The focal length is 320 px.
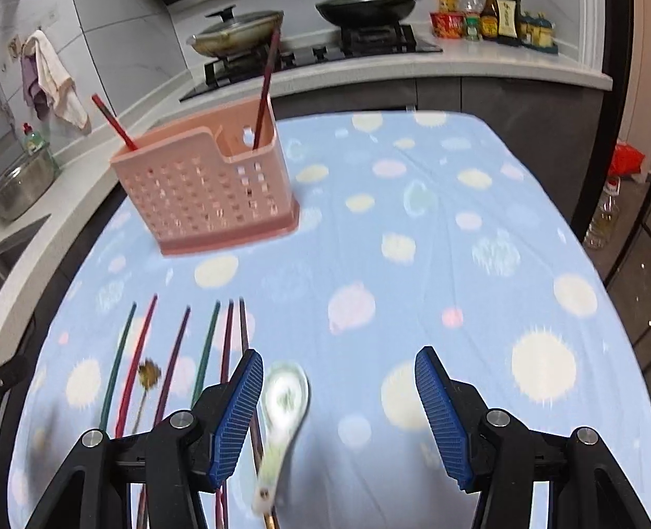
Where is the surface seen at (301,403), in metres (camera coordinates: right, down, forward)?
(-0.018, 0.102, 0.222)

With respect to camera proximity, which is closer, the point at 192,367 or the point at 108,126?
the point at 192,367

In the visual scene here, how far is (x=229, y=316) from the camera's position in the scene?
0.954ft

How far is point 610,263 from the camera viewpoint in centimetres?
102.8

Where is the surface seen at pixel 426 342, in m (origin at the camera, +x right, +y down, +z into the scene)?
(0.078, 0.060, 0.239)

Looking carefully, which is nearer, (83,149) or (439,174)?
(439,174)

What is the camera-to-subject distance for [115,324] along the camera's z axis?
313mm

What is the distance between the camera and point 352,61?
0.706 meters

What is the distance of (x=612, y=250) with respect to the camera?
1060 millimetres

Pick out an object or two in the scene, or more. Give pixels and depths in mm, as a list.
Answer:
- pink perforated utensil basket [209,186]: 308 mm
- gold fork [146,379]: 250 mm
- white ceramic spoon [282,432]: 204 mm

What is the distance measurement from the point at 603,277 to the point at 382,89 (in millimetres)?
1190

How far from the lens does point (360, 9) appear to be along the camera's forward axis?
2.296 ft

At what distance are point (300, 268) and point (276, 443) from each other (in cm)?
16.9

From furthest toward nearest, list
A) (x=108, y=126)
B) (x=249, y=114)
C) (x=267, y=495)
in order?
(x=108, y=126)
(x=249, y=114)
(x=267, y=495)

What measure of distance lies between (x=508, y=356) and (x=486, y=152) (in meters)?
0.327

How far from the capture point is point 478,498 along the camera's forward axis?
14.9cm

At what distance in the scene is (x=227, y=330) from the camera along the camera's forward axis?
11.01 inches

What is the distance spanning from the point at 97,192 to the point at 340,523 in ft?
2.161
